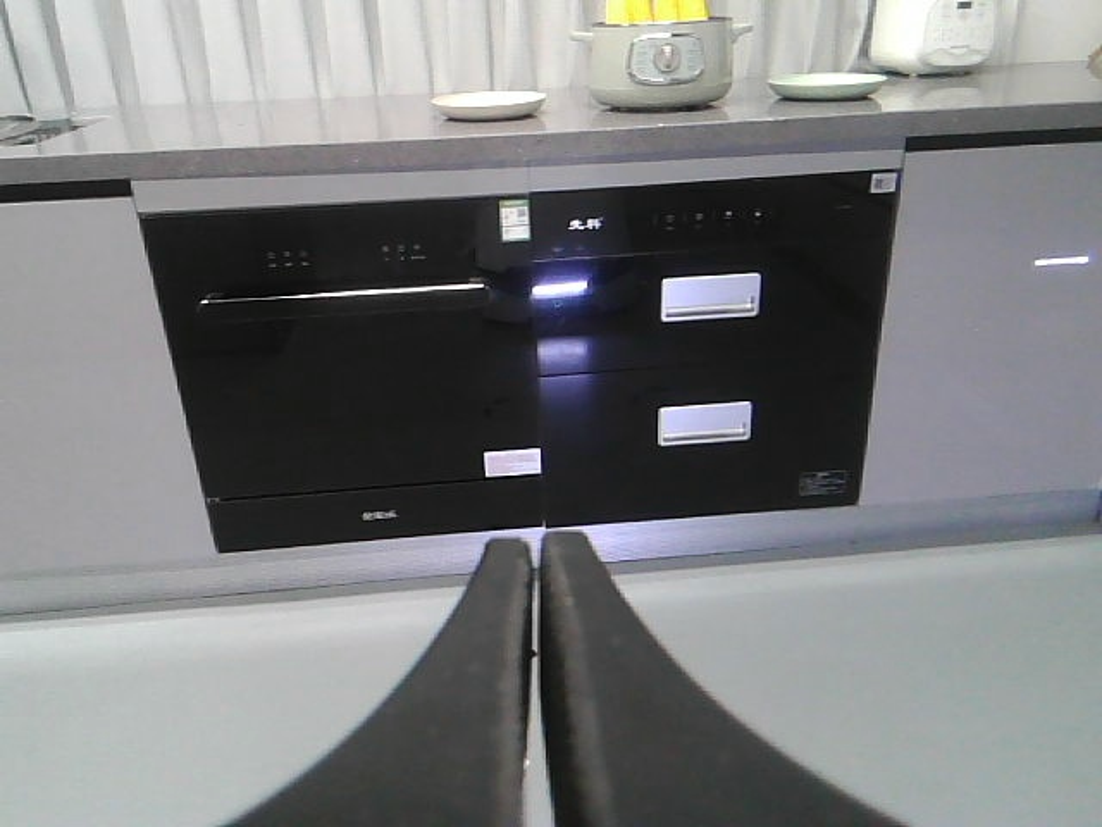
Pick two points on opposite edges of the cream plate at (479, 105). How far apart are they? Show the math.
True span ≈ 17.5 cm
Edge pixels: (434, 105), (541, 105)
Span in pixels = 541 - 434 = 107 px
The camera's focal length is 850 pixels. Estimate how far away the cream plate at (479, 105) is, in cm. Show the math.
Depth = focal length * true span / span in pixels = 850 * 17.5 / 107 = 139.0 cm
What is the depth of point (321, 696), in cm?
135.2
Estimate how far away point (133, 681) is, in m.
1.399
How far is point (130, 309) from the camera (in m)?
1.326
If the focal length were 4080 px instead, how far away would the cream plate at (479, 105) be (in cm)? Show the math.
Depth = focal length * true span / span in pixels = 4080 * 17.5 / 107 = 667.3 cm
